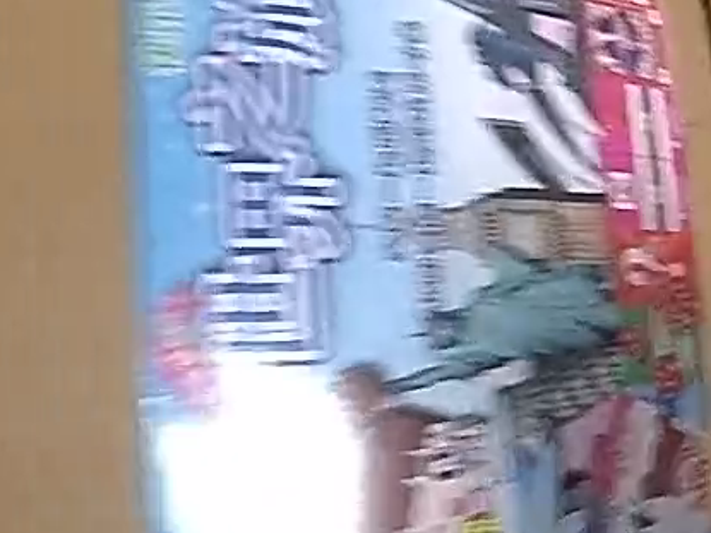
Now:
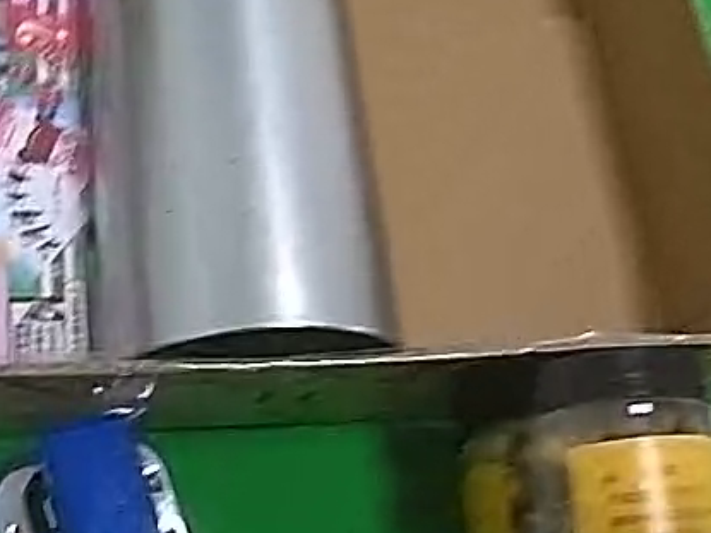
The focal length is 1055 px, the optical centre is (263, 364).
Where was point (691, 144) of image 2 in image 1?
out of view
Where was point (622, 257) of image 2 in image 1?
out of view
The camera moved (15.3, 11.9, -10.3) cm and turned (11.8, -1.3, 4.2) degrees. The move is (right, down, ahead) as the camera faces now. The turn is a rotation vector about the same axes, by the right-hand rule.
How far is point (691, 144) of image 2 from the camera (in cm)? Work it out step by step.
In image 1: out of view, so can't triangulate
Depth by eye ≈ 34.9 cm
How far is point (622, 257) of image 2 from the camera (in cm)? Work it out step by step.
In image 1: out of view, so can't triangulate
Depth by eye ≈ 36.9 cm
